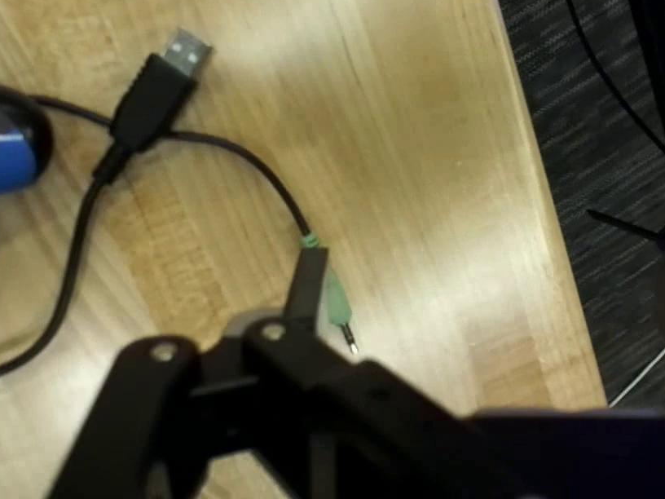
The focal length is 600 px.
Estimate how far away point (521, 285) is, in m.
0.242
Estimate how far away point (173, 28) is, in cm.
20.1
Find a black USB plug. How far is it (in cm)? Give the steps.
Location: (153, 100)
Edge pixels: (102, 182), (194, 37)
Apparent span = sqrt((194 - 102)^2 + (182 - 37)^2) = 172 px
Actual span: about 5.6 cm
Distance = focal length * actual span / apparent span = 600 * 5.6 / 172 = 19.5 cm
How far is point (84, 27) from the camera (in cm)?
19.5
